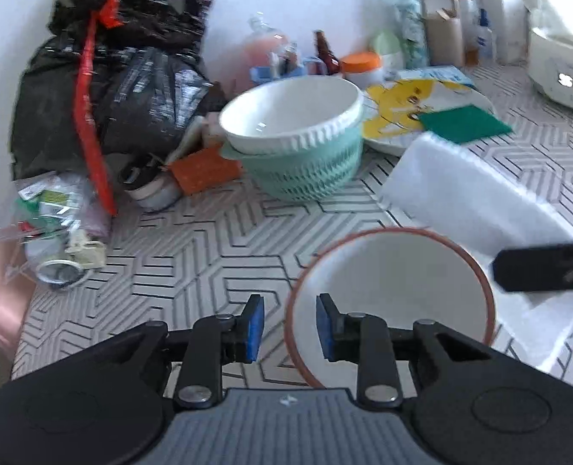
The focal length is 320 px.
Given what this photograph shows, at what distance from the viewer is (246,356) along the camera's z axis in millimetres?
96

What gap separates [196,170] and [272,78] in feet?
0.499

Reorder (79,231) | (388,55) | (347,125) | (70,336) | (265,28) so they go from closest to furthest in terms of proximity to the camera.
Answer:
1. (347,125)
2. (70,336)
3. (79,231)
4. (265,28)
5. (388,55)

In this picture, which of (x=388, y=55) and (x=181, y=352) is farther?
(x=388, y=55)

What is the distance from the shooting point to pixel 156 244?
0.365 m

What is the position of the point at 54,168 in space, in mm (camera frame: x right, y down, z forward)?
(-313, -85, 338)

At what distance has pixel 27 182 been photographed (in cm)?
33.1

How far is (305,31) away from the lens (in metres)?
0.451

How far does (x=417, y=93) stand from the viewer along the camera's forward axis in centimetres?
41.8

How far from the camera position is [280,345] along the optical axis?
23.1 centimetres

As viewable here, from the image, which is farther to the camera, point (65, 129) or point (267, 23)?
point (267, 23)

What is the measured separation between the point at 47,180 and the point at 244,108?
11.25 inches

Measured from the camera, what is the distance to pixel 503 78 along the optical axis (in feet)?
1.421

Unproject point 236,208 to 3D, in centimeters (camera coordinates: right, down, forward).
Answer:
(-5.7, -2.8, 36.5)

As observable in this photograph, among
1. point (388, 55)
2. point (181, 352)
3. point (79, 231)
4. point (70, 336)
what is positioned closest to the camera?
point (181, 352)

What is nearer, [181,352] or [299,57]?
[181,352]

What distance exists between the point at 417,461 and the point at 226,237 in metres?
0.310

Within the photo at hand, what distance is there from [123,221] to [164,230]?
0.333ft

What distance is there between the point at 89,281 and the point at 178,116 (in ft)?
0.789

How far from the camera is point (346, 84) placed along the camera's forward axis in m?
0.304

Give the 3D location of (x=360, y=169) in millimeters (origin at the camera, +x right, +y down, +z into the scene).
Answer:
(85, -72, 352)

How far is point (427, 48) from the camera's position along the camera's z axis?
47.5 centimetres

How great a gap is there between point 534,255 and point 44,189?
473mm
